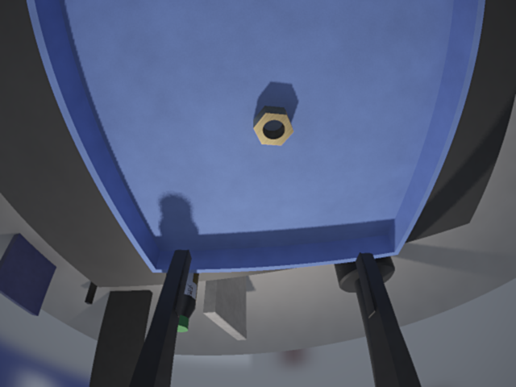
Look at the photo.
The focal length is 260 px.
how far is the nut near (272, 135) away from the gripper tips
around 98 mm
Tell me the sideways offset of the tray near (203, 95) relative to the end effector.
51 mm to the left
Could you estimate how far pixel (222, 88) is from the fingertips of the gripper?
around 120 mm
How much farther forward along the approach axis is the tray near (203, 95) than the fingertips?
around 99 mm
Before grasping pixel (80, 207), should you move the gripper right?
no
